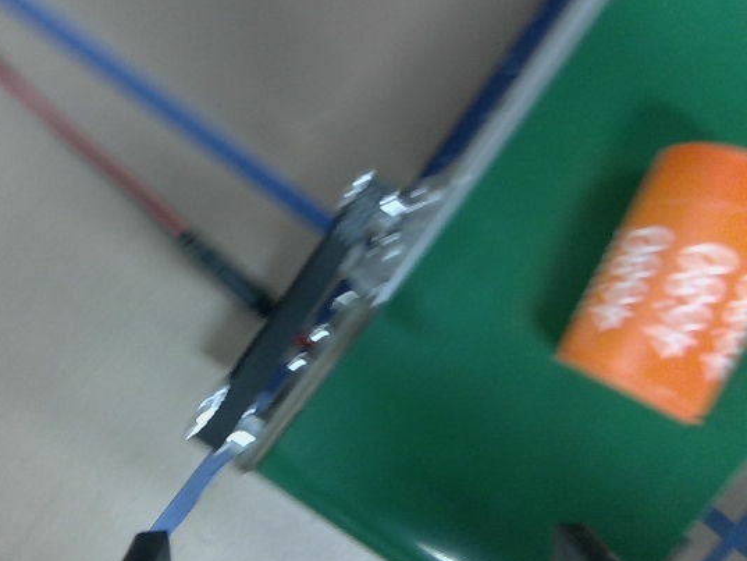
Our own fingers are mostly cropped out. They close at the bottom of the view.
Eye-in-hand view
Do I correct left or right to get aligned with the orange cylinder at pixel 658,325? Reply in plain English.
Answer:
Looks like right.
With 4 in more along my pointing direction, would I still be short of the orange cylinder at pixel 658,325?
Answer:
No.
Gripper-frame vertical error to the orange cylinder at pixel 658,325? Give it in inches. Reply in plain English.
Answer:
I'd say 1.9 in up.
